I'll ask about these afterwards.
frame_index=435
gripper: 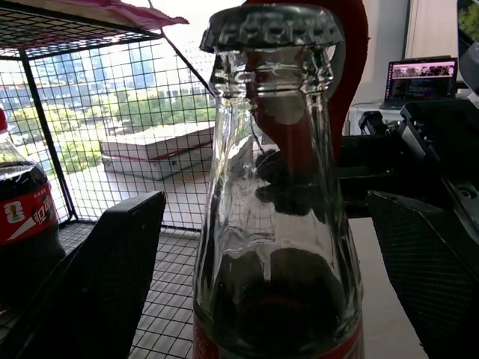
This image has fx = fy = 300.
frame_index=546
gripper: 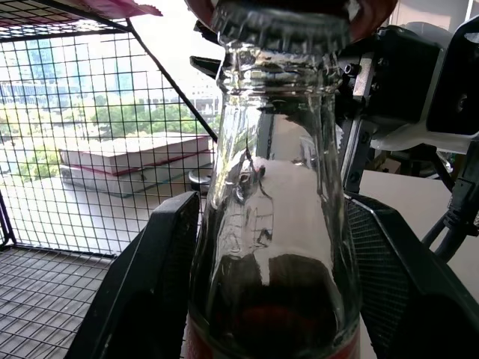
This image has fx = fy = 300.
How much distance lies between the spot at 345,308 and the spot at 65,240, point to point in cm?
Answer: 32.9 centimeters
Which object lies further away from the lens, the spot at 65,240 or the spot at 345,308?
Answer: the spot at 65,240
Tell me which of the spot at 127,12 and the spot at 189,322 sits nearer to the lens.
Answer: the spot at 189,322
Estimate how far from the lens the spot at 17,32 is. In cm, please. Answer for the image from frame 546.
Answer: 22.0 centimeters
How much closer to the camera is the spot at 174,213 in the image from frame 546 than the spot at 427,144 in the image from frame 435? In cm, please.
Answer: 5.0 centimeters
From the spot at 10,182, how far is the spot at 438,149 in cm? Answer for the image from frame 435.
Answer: 24.5 centimeters
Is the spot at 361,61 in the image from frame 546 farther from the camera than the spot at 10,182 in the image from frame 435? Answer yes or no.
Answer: no
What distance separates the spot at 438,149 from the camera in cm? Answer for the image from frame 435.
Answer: 12.2 centimeters
